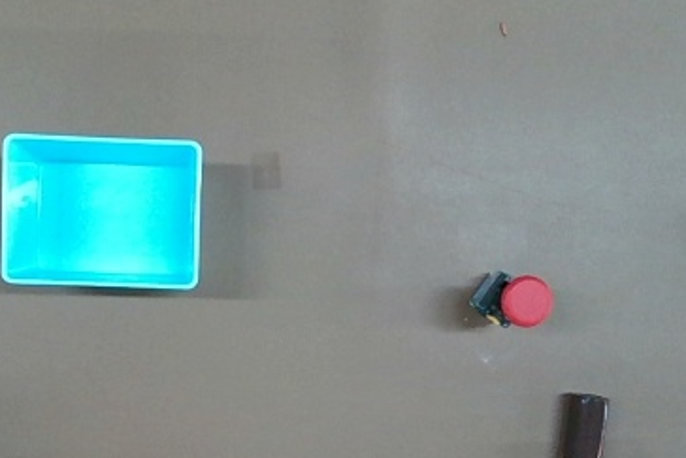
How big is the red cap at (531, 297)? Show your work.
Real span: about 4.0 cm
Endpoints: (508, 320), (546, 283)
Span in the image = sqrt((546 - 508)^2 + (320 - 283)^2) = 53 px
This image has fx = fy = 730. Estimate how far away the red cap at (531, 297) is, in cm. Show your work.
Distance = focal length * real span / span in the image = 730 * 4.0 / 53 = 55.1 cm
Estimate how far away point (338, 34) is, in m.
0.599
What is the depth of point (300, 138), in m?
0.605
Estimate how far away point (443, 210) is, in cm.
61.5
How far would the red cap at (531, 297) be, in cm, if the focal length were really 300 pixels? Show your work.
Distance = focal length * real span / span in the image = 300 * 4.0 / 53 = 22.6 cm
